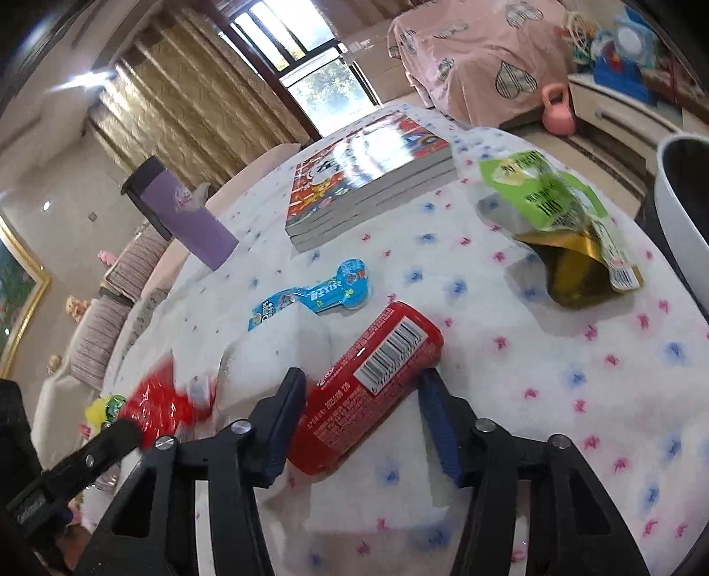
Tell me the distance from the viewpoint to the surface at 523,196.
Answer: About 12.6 centimetres.
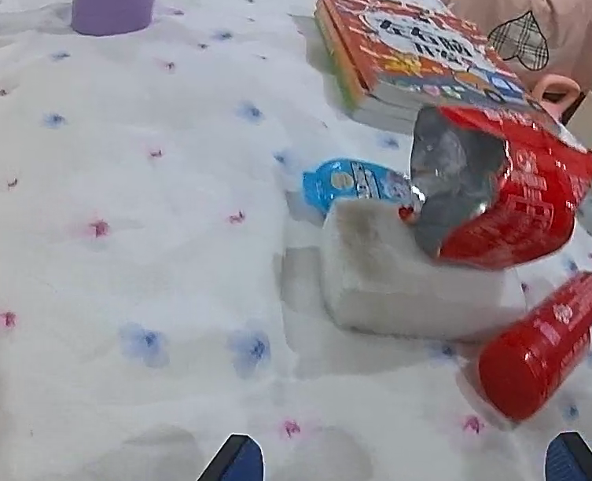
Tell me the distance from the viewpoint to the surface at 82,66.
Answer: About 26.3 centimetres.
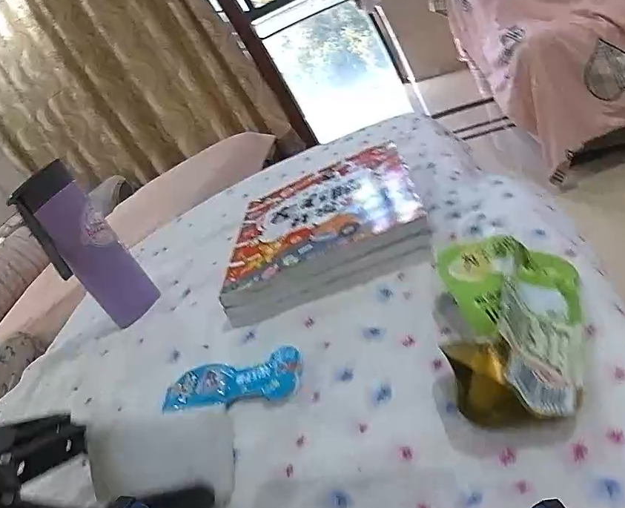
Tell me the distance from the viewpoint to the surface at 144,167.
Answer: About 239.1 centimetres.
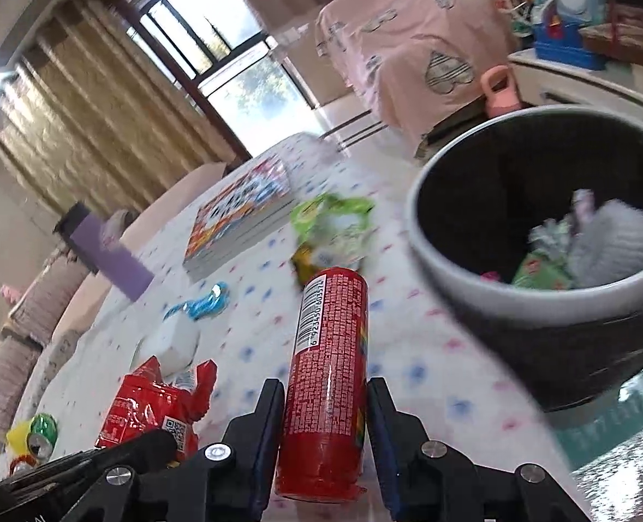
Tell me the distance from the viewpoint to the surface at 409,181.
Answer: About 129.2 centimetres.
